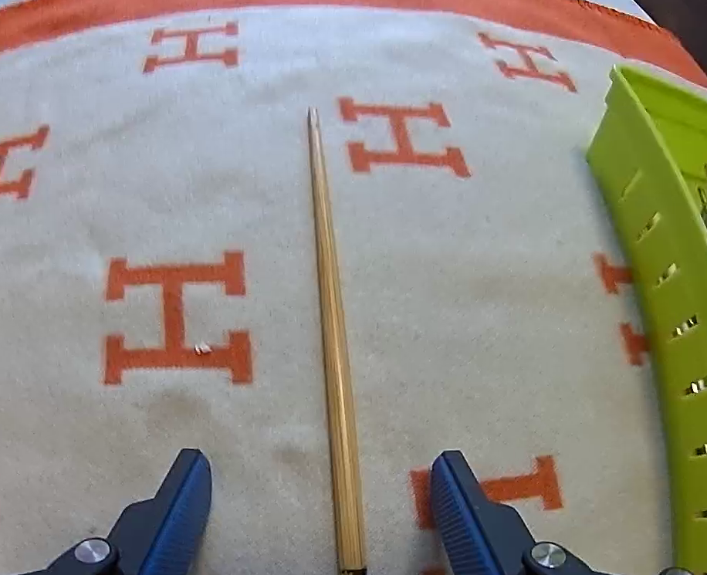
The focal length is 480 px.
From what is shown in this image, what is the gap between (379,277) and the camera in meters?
0.152

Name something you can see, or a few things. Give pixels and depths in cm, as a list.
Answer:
- chopsticks [335, 373]: 13.3 cm

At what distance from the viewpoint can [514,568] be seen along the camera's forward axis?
70mm

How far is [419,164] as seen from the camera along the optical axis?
0.178m

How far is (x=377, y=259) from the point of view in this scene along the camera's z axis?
0.155 meters

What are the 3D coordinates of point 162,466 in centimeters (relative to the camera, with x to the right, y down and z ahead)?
(-5.2, 4.9, 11.6)

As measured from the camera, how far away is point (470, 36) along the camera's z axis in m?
0.232

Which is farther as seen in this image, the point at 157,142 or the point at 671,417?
the point at 157,142

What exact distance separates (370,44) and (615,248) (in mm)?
148

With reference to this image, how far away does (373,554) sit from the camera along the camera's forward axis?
112 millimetres

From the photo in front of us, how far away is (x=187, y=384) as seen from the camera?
0.128 m

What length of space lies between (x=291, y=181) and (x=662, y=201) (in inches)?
5.29

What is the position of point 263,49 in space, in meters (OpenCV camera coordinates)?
(-0.041, -0.116, 0.207)

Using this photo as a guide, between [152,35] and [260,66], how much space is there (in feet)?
0.234

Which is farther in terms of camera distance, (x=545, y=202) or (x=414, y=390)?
(x=545, y=202)

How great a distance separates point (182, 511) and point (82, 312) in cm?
8.0

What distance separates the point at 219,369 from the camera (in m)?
0.131

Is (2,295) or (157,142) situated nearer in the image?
(2,295)
